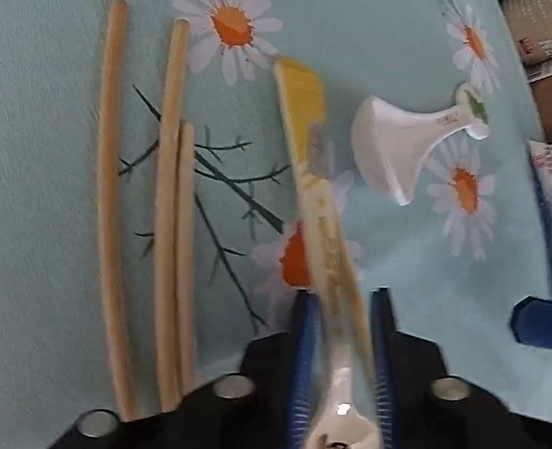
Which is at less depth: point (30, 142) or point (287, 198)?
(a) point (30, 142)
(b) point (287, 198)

(a)

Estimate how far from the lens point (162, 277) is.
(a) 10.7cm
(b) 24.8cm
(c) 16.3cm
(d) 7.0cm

(a)

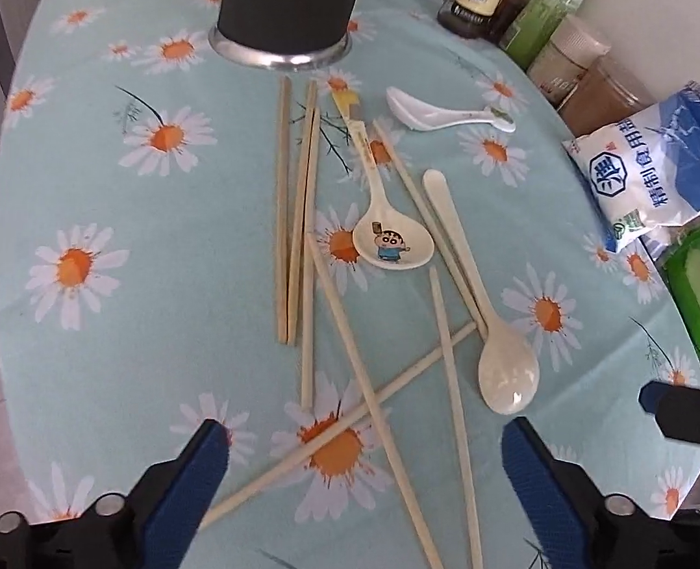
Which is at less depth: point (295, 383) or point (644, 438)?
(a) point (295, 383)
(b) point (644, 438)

(a)

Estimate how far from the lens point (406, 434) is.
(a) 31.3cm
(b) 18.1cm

(b)

